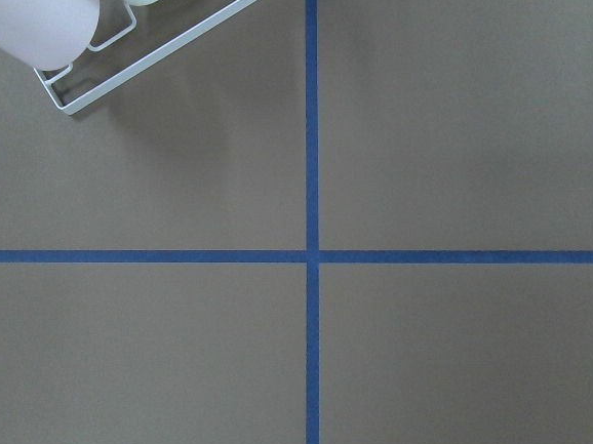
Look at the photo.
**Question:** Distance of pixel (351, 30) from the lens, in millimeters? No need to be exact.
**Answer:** 401 millimeters

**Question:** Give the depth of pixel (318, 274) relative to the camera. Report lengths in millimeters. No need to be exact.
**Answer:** 381 millimeters

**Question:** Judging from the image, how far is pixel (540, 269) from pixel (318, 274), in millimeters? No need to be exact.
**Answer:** 172 millimeters

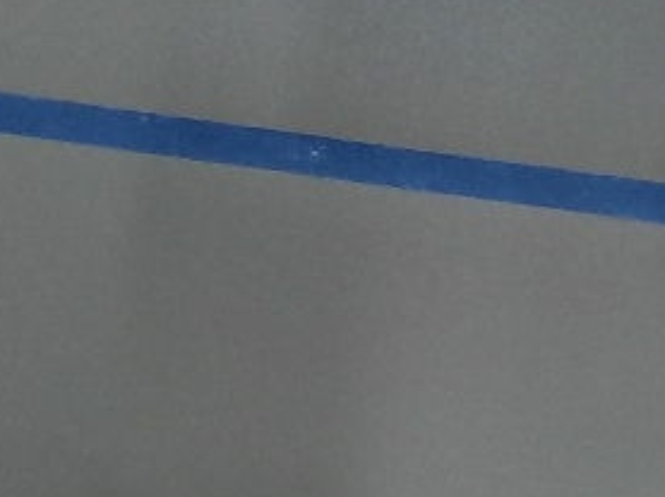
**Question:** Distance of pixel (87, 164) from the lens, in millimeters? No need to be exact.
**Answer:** 279 millimeters

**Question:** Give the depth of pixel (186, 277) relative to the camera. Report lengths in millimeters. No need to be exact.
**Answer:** 277 millimeters

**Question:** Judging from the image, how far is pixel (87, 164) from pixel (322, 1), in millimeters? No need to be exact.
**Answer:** 71 millimeters

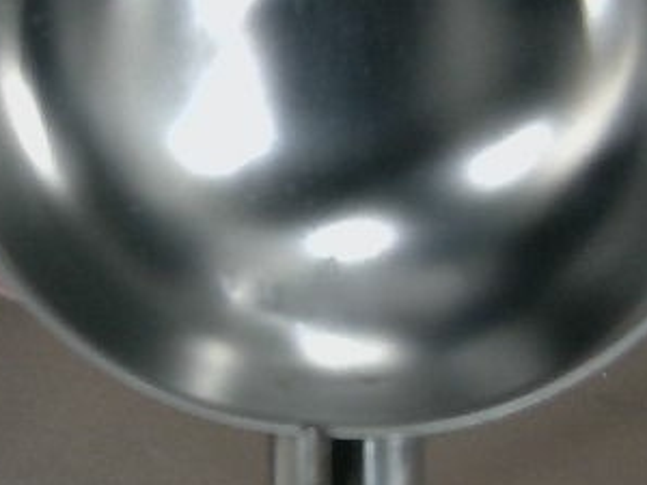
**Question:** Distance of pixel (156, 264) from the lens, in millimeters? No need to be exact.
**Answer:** 116 millimeters

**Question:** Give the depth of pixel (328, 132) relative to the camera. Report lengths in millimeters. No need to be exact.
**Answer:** 118 millimeters

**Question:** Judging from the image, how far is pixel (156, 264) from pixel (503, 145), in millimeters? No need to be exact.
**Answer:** 43 millimeters

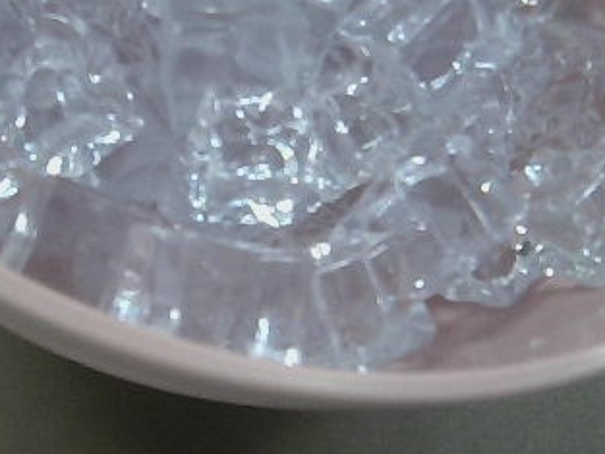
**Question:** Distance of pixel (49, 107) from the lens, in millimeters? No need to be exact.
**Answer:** 149 millimeters

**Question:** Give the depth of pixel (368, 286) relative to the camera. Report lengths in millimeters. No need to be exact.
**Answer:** 155 millimeters

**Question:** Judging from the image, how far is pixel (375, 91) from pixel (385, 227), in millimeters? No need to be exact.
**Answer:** 28 millimeters

